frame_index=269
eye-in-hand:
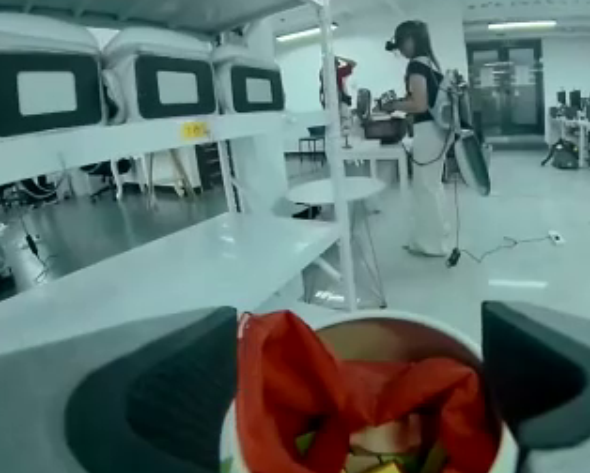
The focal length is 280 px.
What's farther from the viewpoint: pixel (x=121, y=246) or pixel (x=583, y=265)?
pixel (x=121, y=246)
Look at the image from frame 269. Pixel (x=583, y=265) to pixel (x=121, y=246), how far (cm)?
333
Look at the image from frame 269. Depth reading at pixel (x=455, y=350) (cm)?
20
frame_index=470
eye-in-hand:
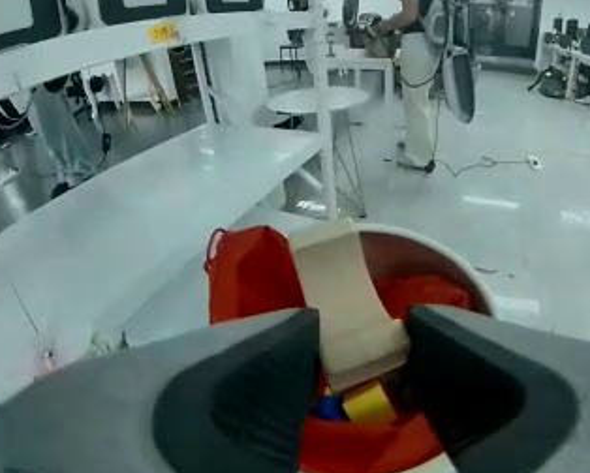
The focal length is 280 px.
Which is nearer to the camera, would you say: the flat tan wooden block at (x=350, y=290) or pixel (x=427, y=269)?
flat tan wooden block at (x=350, y=290)
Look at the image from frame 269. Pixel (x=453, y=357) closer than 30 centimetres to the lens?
yes
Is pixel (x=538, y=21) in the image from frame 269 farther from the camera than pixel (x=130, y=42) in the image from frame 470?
yes
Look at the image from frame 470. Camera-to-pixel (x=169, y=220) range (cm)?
67
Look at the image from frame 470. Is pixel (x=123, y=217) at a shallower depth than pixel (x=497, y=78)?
yes
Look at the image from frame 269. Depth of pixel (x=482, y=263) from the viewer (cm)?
164
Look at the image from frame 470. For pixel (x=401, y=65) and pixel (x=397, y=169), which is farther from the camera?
pixel (x=397, y=169)
